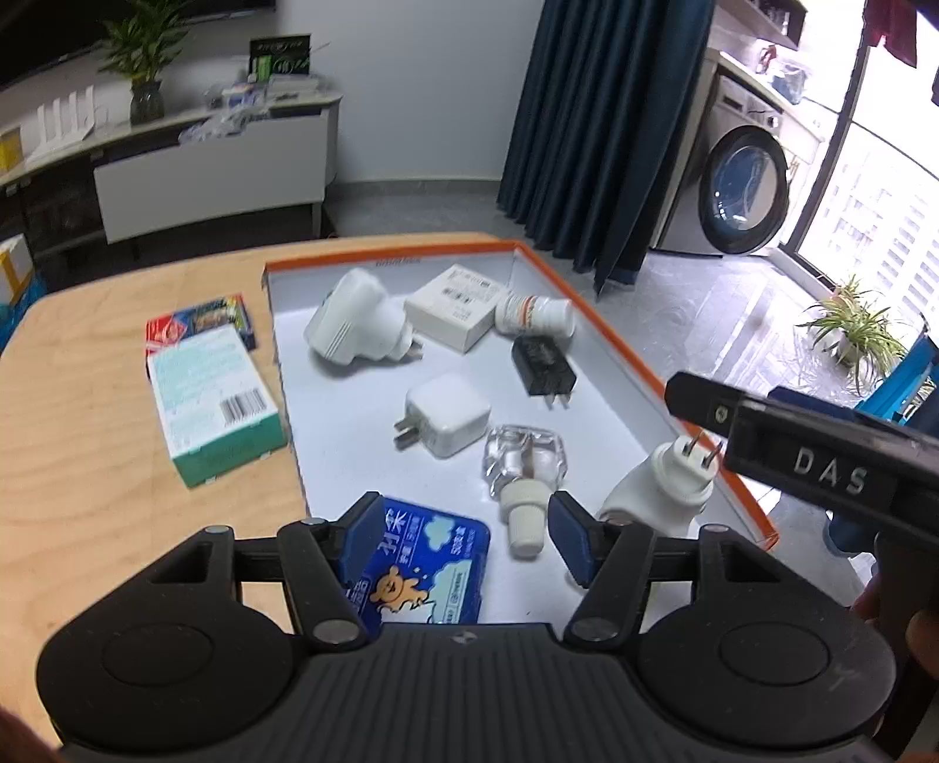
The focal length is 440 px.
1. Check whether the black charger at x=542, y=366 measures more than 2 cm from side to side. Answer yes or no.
yes
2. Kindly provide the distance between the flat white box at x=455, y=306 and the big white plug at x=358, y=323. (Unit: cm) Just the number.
8.7
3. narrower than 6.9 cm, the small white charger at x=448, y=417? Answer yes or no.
yes
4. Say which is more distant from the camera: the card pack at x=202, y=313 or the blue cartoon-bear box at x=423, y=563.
card pack
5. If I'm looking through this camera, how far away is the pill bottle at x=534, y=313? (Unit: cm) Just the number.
33.0
